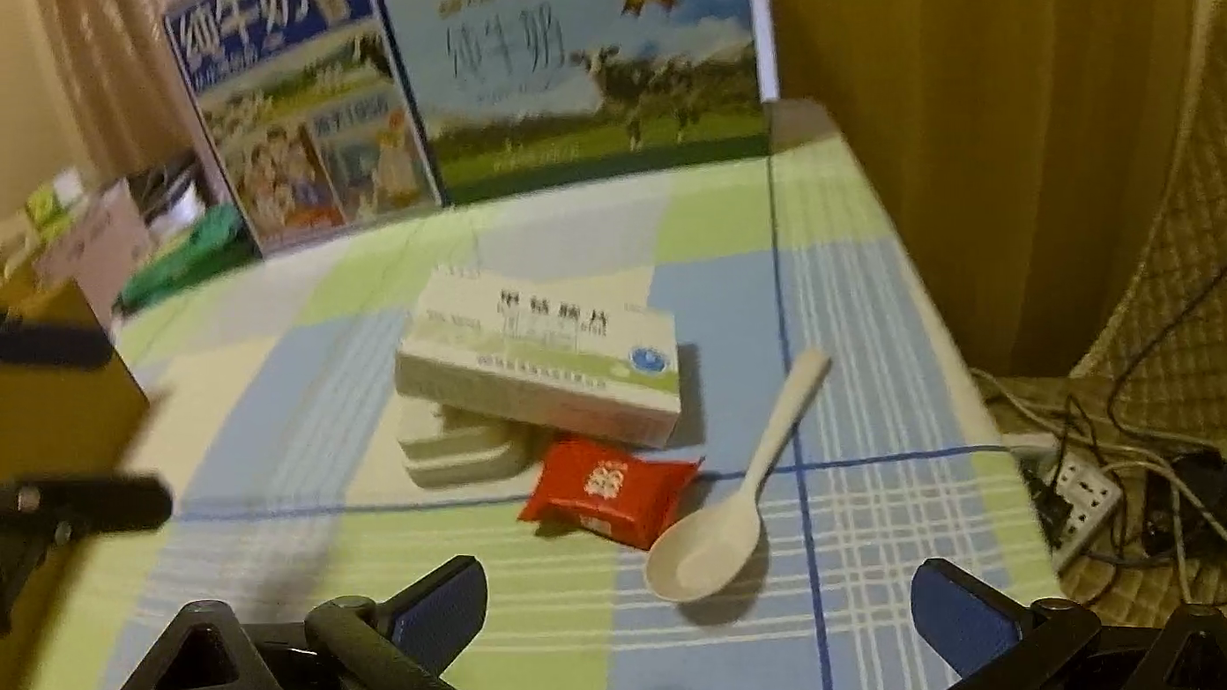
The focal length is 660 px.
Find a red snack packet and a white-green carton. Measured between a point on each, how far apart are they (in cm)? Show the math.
Red snack packet: pixel (623, 497), depth ~ 25.8 cm
White-green carton: pixel (584, 362), depth ~ 28.2 cm
Difference in the image plane ~ 5.8 cm
Depth difference = 28.2 - 25.8 = 2.4 cm
Total distance = sqrt(difference in the image plane**2 + depth difference**2) = sqrt(5.8**2 + 2.4**2) = 6.3 cm
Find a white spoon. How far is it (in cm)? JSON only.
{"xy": [707, 549], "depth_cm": 25.3}
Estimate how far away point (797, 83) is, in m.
0.591
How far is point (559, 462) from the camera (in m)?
0.277
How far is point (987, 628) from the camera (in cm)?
9.4
